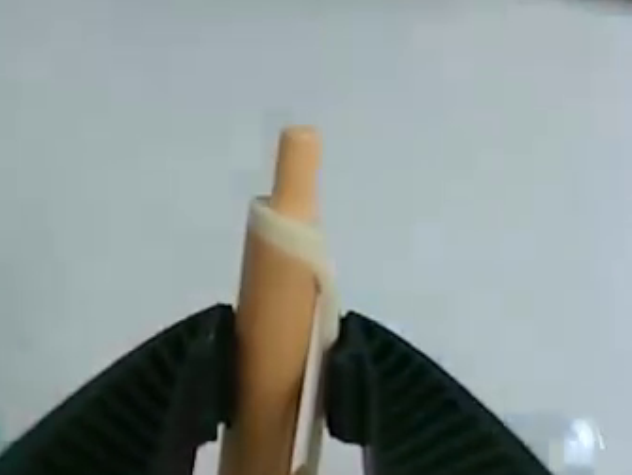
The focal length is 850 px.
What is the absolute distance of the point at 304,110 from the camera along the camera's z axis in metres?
0.377

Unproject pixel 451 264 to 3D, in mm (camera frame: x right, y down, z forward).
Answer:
(56, 11, 361)

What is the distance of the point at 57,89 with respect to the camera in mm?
369

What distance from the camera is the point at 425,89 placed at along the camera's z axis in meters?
0.386

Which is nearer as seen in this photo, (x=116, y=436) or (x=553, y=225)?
(x=116, y=436)

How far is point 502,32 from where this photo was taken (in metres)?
0.401

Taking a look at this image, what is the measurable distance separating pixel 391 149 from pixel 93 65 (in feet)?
0.452

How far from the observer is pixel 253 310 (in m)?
0.133

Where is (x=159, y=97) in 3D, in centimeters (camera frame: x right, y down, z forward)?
(-6.9, -6.2, 37.2)

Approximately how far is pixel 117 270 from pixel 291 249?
23.1 cm

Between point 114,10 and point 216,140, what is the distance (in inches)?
3.19

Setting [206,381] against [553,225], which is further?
[553,225]

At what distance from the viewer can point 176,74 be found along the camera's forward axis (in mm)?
377

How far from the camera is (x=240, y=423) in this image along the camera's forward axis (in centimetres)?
14.0

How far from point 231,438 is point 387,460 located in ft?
0.153

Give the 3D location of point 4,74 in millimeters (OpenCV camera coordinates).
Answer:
(-137, -72, 369)

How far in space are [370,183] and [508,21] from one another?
0.359 feet

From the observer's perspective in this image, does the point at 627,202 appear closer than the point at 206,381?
No

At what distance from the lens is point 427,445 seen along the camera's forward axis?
0.343 feet

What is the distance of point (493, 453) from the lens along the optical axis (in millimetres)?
103
